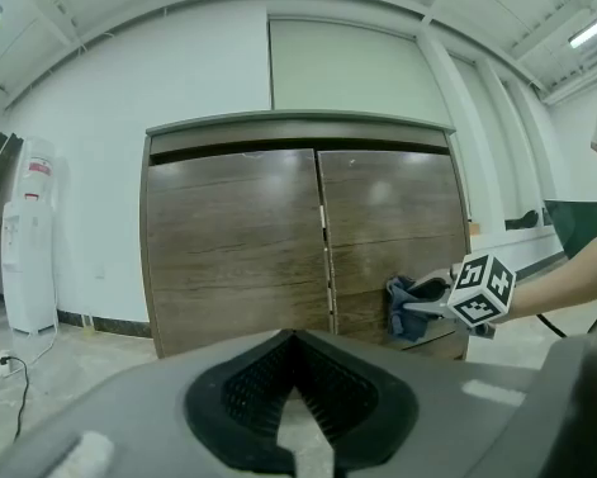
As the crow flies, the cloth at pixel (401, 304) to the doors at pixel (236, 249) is 33.9 cm.
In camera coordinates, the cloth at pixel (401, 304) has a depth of 34.6 cm.
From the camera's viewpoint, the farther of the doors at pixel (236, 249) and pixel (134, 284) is pixel (134, 284).
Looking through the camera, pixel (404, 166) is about 38.9 cm away.
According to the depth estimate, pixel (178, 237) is 33.2 cm from the camera.
